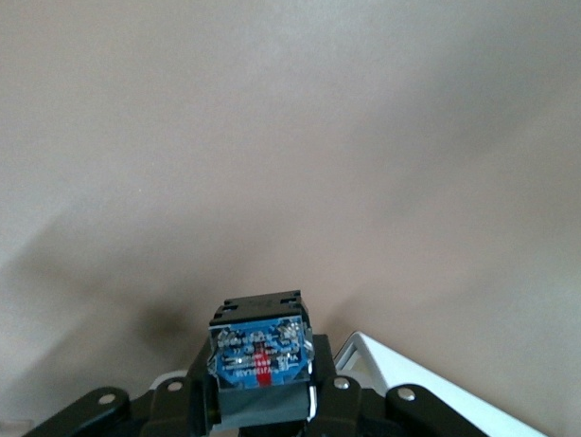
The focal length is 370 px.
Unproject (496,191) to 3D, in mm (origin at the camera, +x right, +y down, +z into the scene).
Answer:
(215, -28, 379)

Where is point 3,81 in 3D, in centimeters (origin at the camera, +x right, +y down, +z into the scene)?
(-24.8, -11.8, 31.5)

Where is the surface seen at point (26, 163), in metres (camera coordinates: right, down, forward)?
(-0.241, -0.050, 0.333)

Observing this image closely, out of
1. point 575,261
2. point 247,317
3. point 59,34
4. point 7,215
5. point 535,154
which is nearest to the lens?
point 247,317

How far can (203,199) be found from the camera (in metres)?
0.35

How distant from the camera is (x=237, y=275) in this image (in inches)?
14.82

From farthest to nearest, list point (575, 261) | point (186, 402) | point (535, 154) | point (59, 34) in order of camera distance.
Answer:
point (575, 261) → point (535, 154) → point (59, 34) → point (186, 402)

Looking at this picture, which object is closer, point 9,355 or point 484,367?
point 9,355

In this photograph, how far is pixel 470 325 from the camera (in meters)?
0.42

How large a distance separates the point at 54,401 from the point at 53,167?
253 millimetres

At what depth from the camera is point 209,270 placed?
0.37 meters

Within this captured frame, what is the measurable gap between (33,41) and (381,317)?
16.61 inches

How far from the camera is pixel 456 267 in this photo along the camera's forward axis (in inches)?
15.62

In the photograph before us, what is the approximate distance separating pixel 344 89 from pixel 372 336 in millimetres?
263

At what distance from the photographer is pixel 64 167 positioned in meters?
0.34

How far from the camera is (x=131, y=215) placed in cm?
35.2

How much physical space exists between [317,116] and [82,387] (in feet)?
1.23

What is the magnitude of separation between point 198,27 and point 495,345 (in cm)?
46.4

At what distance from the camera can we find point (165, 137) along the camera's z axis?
0.34 meters

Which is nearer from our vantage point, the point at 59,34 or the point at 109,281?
the point at 59,34

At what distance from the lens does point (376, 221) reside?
0.38 m

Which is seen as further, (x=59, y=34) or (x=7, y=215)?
(x=7, y=215)

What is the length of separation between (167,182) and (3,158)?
146 mm
